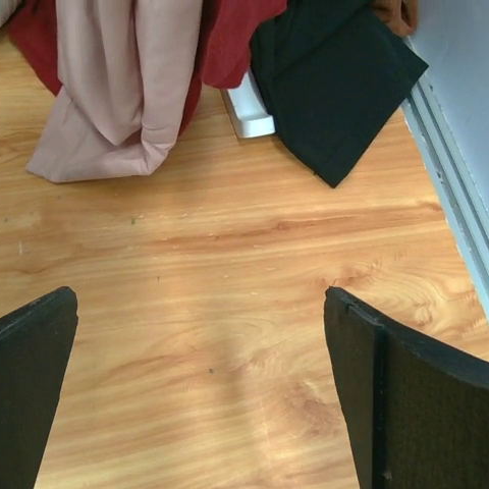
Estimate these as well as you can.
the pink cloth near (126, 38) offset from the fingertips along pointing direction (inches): 5.7
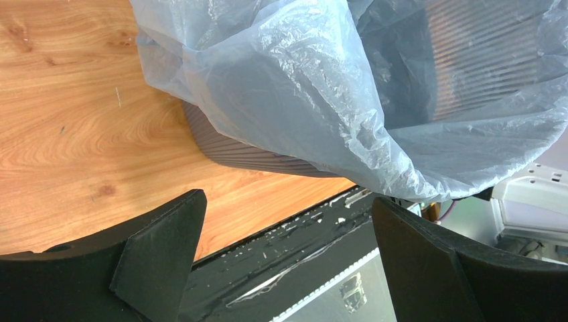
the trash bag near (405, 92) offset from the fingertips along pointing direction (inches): 6.9
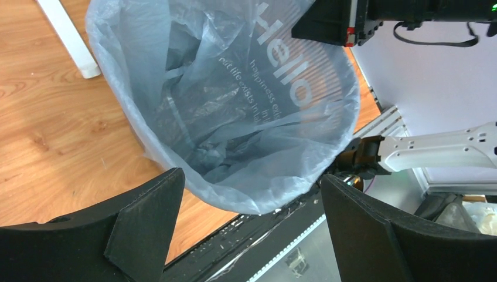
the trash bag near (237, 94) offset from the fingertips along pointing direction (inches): 10.4
